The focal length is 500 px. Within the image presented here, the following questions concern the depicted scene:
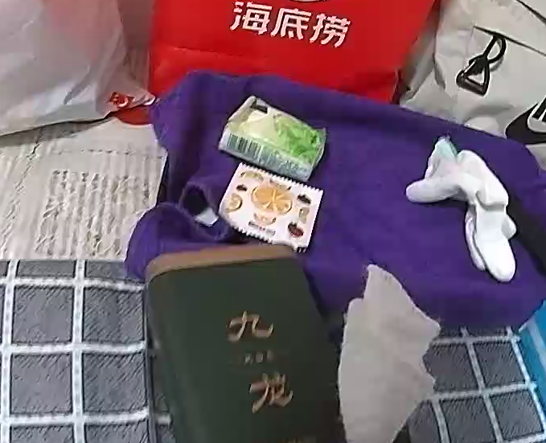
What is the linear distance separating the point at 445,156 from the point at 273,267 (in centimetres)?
25.5

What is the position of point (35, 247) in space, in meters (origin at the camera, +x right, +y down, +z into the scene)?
(-0.158, 0.012, 0.302)

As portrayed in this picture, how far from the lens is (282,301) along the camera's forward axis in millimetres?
234

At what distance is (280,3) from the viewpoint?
0.374 m

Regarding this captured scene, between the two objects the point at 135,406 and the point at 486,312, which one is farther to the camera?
the point at 486,312

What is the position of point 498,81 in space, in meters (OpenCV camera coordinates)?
(0.212, -0.143, 0.433)

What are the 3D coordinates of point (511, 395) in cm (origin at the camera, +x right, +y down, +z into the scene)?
(15.9, 11.6, 29.1)

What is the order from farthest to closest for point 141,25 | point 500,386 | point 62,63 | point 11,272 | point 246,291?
point 141,25
point 62,63
point 500,386
point 11,272
point 246,291

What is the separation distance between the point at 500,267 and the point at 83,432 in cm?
30.3

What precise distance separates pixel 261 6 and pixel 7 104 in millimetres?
209

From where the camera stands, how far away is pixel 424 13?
0.383m

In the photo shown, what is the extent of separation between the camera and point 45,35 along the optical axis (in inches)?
11.65

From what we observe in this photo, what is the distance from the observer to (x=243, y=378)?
203 millimetres

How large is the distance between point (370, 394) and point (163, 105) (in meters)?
0.342

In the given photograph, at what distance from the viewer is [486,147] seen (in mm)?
453

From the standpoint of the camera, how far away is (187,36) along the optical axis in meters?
0.396

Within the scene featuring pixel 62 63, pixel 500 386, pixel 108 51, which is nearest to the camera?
pixel 500 386

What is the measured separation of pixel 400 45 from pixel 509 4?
0.423 feet

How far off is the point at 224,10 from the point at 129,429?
314mm

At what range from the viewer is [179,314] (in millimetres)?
219

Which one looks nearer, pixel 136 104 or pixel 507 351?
pixel 507 351

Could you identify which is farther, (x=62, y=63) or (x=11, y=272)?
(x=62, y=63)

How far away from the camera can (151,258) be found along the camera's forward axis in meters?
0.264
